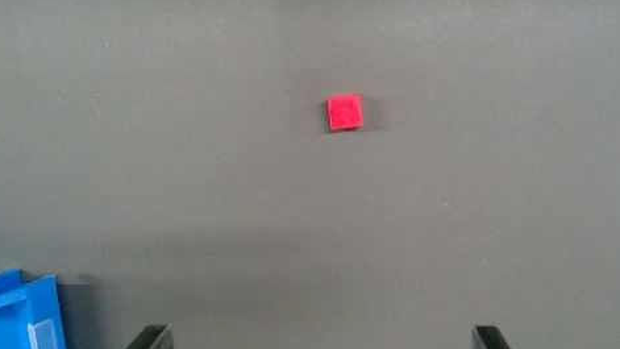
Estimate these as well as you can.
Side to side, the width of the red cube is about 4 cm.
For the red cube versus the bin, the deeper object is the bin.
